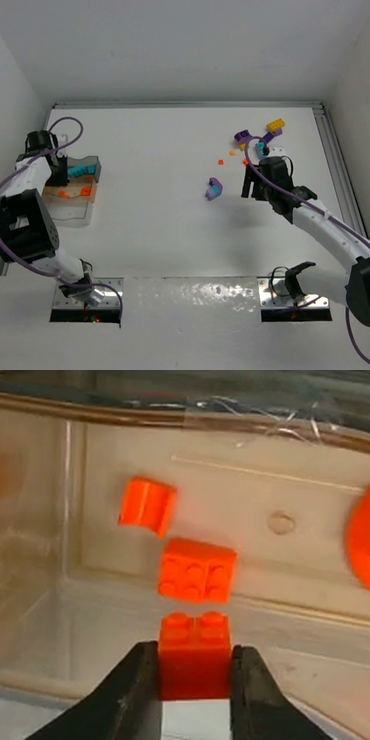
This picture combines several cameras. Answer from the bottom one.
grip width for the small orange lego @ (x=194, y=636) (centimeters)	1.5
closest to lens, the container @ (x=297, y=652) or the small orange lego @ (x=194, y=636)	small orange lego
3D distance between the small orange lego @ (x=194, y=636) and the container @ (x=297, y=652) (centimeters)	9.6
